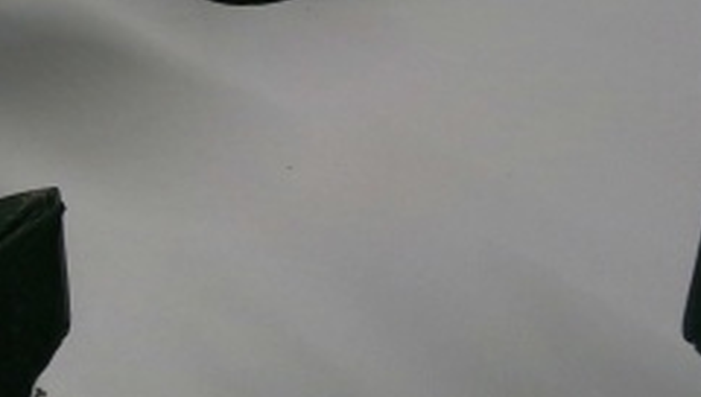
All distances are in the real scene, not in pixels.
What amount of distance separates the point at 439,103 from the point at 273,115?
2.63 inches

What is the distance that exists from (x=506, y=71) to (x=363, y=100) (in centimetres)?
6.1

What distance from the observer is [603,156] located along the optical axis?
0.224 m

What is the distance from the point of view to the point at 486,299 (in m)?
0.189

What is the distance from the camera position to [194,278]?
203 millimetres

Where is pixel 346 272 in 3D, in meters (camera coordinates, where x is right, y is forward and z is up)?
(-0.002, 0.200, -0.023)

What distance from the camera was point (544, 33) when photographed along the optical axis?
0.279 metres

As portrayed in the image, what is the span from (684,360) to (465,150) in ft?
0.315

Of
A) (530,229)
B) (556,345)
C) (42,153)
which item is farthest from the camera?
(42,153)

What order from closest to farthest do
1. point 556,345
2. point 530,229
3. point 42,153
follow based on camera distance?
point 556,345 → point 530,229 → point 42,153

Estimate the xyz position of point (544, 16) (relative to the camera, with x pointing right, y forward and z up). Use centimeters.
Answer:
(8.8, 28.9, 8.3)

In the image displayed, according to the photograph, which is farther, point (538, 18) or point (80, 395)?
point (538, 18)

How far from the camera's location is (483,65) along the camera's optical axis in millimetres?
266

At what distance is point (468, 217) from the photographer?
0.693 ft

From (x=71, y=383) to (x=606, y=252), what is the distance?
16.2 centimetres

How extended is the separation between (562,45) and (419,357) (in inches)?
6.26

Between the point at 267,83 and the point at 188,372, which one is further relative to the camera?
the point at 267,83

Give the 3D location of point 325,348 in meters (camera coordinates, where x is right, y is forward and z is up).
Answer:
(-0.007, 0.183, -0.042)

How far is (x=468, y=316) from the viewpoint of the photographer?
7.32 inches

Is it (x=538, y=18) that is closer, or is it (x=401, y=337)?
(x=401, y=337)

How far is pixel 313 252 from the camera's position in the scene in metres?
0.206

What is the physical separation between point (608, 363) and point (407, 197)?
8.0cm

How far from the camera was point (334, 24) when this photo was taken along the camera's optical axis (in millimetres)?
298
